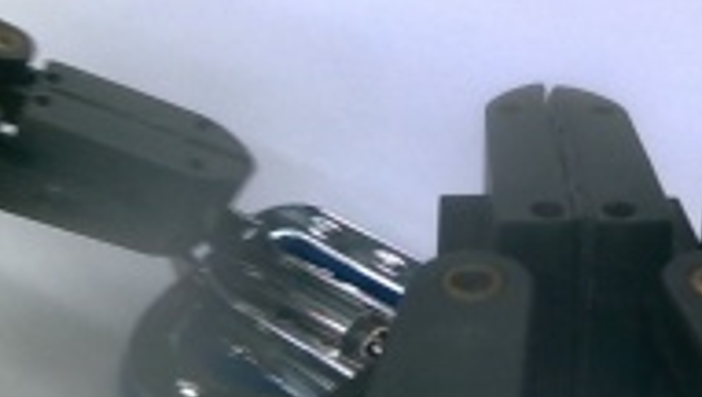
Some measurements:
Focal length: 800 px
The channel at <303, 299> — depth?
The channel at <303, 299> has a depth from the camera of 16 centimetres.

Measure how far the channel at <303, 299> and pixel <49, 391> are from each other.
The real-world distance between the channel at <303, 299> and pixel <49, 391> is approximately 6 centimetres.

Where along the depth axis is pixel <457, 281>, counting from the camera?
The z-distance from the camera to pixel <457, 281> is 7 centimetres.

How far is pixel <347, 82> from where the picture was taken?
Looking through the camera, pixel <347, 82> is about 24 centimetres away.

Please report the distance between the lens and pixel <645, 384>.
Measured from the camera, pixel <645, 384> is 8 centimetres away.

Pixel <659, 156> is how far from the camera?
The range from the camera to pixel <659, 156> is 21 centimetres.

Compare pixel <417, 174> with pixel <49, 391>: which one is closer to the camera?
Looking at pixel <417, 174> and pixel <49, 391>, what sits nearer the lens is pixel <49, 391>.

